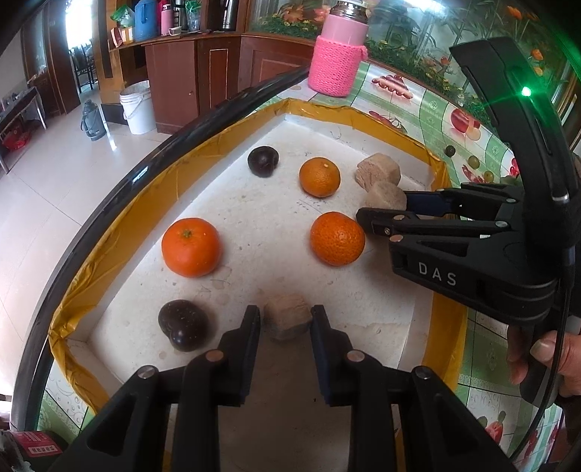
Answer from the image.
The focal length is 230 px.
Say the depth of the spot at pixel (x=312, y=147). 0.220 m
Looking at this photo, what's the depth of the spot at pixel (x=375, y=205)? 0.160 m
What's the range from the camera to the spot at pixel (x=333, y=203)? 0.182 m
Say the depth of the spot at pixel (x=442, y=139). 0.349 m
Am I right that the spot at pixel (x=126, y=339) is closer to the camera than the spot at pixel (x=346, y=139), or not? yes
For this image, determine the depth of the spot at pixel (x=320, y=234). 0.132 m
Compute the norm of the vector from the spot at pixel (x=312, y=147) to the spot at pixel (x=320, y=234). 0.125 m
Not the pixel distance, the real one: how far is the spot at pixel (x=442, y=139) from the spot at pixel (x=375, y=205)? 0.346 m
